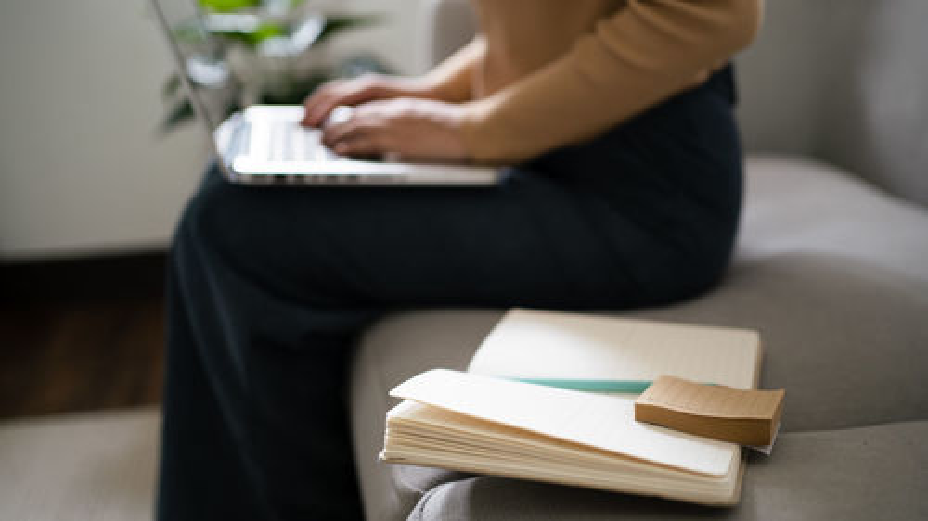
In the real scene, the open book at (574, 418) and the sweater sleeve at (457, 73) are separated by 58.7 centimeters, point to point.
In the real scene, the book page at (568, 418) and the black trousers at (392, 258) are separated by 30.5 centimeters, point to point.
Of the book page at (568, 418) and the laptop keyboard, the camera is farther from the laptop keyboard.
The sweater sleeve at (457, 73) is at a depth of 128.7 centimeters.
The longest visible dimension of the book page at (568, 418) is 20.6 centimeters.
